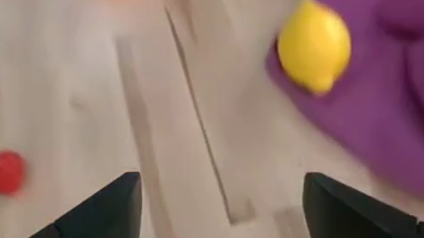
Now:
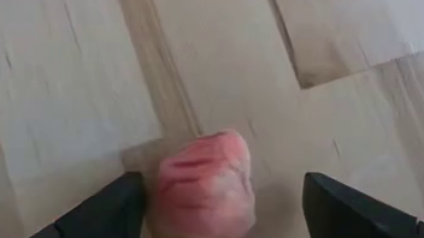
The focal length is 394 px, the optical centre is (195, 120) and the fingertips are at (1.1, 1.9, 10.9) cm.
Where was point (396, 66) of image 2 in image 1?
[285, 213]
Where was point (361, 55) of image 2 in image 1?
[266, 206]
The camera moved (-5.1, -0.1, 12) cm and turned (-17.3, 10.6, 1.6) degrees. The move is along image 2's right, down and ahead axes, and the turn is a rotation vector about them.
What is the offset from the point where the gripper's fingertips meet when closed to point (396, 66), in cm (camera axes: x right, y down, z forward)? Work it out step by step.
In image 1: (285, 213)
Lens distortion: small
Corrected for the turn = (285, 213) rotated by (17.3, -10.6, -1.6) degrees = (210, 90)
Parallax in x = 210 - 396 = -186 px
Pixels from centre = 210 - 195 = 15 px
Depth = (focal length × move right - pixels from centre × move ahead) / parallax = (394 × (-5.1) - 15 × 12) / (-186) = (-2009.4 - 180) / (-186) = -2189.4 / (-186) = 11.8 cm
Right of the camera = (x - centre x) × depth / focal length = (396 - 195) × 11.8 / 394 = 6.0 cm
Down from the camera = (y - centre y) × depth / focal length = (66 - 120) × 11.8 / 394 = -1.6 cm
From the fingertips = (right, down, depth) - fingertips = (6.0, -1.6, 11.8) - (1.1, 1.9, 10.9) = (4.9, -3.5, 0.9) cm
Between the fingers? no
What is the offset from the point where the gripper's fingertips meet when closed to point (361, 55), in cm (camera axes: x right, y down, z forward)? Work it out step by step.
In image 1: (266, 206)
Lens distortion: small
Corrected for the turn = (266, 206) rotated by (17.3, -10.6, -1.6) degrees = (192, 84)
Parallax in x = 192 - 361 = -169 px
Pixels from centre = 192 - 195 = -3 px
Depth = (focal length × move right - pixels from centre × move ahead) / parallax = (394 × (-5.1) - (-3) × 12) / (-169) = (-2009.4 - (-36)) / (-169) = -1973.4 / (-169) = 11.7 cm
Right of the camera = (x - centre x) × depth / focal length = (361 - 195) × 11.7 / 394 = 4.9 cm
Down from the camera = (y - centre y) × depth / focal length = (55 - 120) × 11.7 / 394 = -1.9 cm
From the fingertips = (right, down, depth) - fingertips = (4.9, -1.9, 11.7) - (1.1, 1.9, 10.9) = (3.8, -3.8, 0.8) cm
Between the fingers? no
